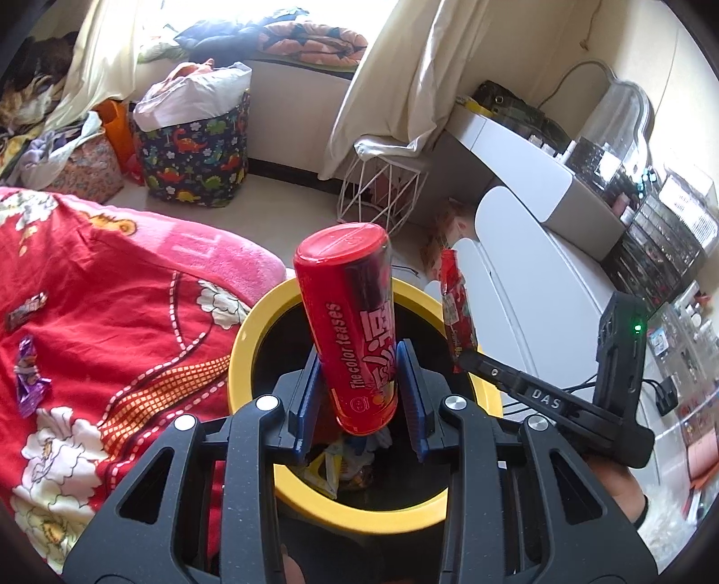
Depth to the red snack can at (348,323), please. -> 86 millimetres.
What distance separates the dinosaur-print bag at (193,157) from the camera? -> 857 millimetres.
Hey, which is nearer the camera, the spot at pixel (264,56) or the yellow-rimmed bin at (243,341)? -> The yellow-rimmed bin at (243,341).
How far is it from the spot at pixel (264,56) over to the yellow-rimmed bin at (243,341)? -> 1388 millimetres.
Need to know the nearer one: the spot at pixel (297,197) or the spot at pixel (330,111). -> The spot at pixel (330,111).
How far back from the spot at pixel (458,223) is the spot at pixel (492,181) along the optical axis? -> 245 millimetres.
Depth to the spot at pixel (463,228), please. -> 1042 millimetres.
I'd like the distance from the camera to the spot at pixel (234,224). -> 1082 millimetres.
